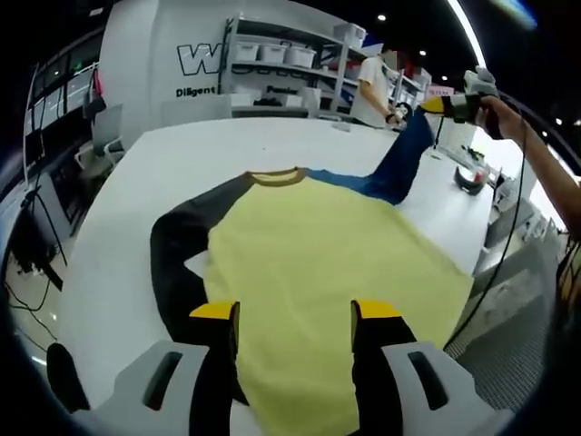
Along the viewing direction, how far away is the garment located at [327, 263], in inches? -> 9.3 in
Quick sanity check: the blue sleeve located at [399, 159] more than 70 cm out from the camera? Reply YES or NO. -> NO
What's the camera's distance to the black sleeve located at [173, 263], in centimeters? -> 18.2 cm
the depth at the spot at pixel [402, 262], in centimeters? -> 25.1 cm
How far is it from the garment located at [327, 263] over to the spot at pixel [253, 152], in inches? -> 16.1 in
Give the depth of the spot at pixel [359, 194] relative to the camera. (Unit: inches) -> 15.2 in
